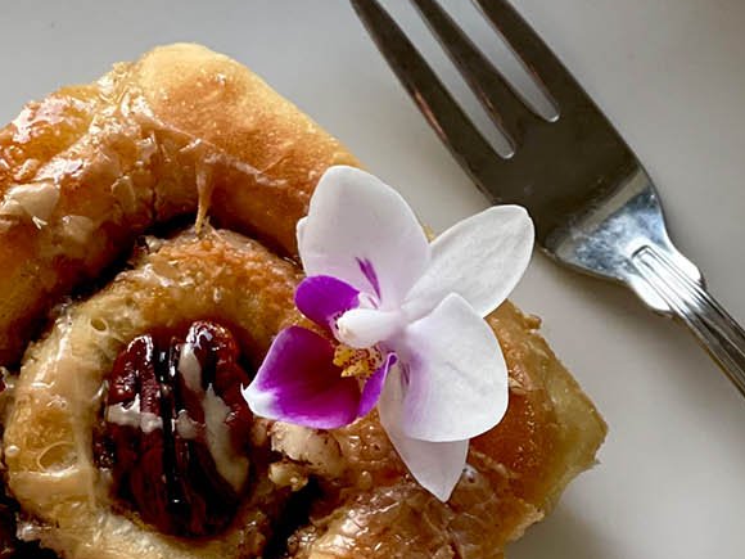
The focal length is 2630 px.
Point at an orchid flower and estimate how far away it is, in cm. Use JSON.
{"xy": [396, 325], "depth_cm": 33.6}
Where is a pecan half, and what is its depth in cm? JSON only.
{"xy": [176, 429], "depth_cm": 33.8}
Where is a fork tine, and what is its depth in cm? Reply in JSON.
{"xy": [421, 82], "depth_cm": 37.6}
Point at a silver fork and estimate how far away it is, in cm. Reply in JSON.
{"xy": [627, 246], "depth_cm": 36.9}
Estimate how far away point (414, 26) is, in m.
0.383
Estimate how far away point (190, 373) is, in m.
0.341
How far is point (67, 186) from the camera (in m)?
0.349
